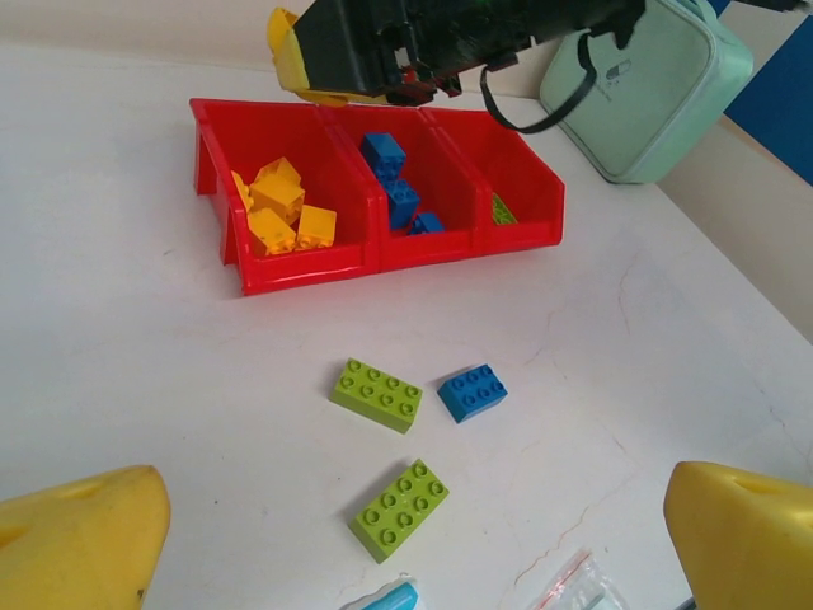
(1) If the photo were a map with north at the top, would the green brick at 394,515 be south of the blue brick at 475,390?
Solution: yes
(2) In pixel coordinates with the origin at the top-left and y increasing downward, which has the smaller y value: the green brick at 394,515 or the blue brick at 475,390?
Solution: the blue brick
